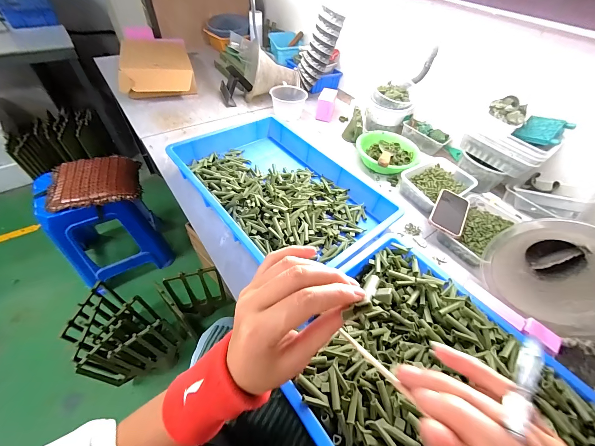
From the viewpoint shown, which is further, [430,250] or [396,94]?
[396,94]

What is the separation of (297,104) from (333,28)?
0.966 ft

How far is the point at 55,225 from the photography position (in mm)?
915

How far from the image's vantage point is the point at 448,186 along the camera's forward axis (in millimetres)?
749

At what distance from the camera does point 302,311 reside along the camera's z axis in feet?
0.57

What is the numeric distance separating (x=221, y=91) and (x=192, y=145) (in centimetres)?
46.5

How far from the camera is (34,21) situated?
1.35 metres

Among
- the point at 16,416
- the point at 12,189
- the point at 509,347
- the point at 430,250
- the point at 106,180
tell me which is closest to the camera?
the point at 509,347

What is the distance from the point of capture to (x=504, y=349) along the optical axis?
40.1 cm

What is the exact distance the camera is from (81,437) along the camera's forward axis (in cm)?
25.4

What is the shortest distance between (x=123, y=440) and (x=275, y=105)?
39.49 inches

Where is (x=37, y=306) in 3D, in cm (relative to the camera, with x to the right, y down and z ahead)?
(-129.7, 41.6, 125.5)

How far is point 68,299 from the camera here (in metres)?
1.29

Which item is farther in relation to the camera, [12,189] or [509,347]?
[12,189]

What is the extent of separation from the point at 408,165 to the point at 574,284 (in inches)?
18.00

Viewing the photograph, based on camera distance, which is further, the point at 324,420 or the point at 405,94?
the point at 405,94

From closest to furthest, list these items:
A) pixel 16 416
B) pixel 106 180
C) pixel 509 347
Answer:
pixel 509 347 < pixel 106 180 < pixel 16 416

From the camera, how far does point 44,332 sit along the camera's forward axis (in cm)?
123.3

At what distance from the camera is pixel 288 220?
58.3cm

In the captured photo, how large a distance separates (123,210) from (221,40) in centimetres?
103.2

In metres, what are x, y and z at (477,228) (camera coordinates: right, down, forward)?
(0.476, 0.016, 0.666)

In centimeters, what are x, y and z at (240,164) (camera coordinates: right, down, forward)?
(-17.2, -17.7, 75.6)

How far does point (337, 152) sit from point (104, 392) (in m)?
1.22
